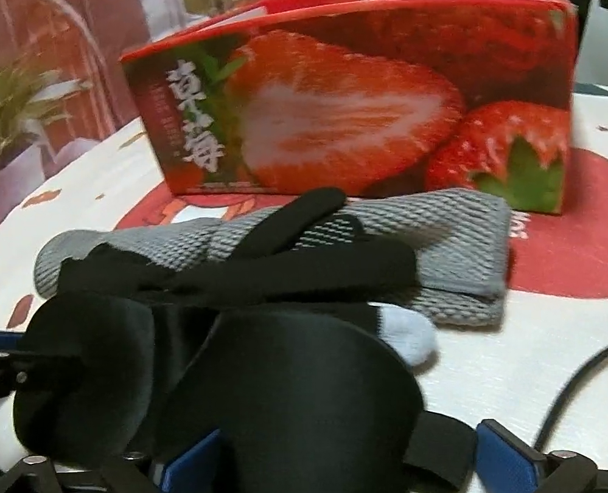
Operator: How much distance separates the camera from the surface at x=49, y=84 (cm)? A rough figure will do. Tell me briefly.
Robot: The surface at x=49, y=84 is at a depth of 52cm.
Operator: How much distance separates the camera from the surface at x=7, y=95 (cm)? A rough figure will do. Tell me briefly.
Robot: The surface at x=7, y=95 is at a depth of 47cm.
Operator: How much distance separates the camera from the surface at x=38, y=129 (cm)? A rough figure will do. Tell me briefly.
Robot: The surface at x=38, y=129 is at a depth of 52cm.
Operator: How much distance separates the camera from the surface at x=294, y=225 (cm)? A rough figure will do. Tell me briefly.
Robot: The surface at x=294, y=225 is at a depth of 22cm.
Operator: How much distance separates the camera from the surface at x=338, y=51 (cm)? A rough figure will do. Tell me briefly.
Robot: The surface at x=338, y=51 is at a depth of 24cm.
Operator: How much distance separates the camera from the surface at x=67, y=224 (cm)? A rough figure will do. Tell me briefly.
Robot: The surface at x=67, y=224 is at a depth of 40cm.
